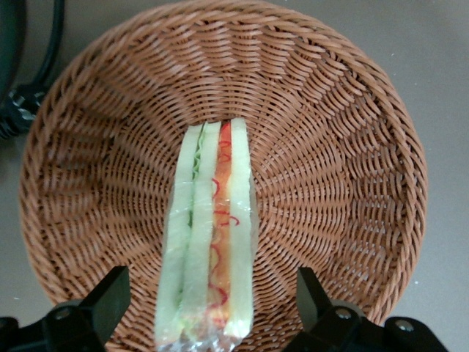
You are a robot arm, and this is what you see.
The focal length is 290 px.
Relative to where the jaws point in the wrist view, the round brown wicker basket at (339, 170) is 0.046 metres up.
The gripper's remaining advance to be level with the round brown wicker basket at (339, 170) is 0.087 metres.
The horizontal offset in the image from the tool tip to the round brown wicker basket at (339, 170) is 0.101 metres to the right.
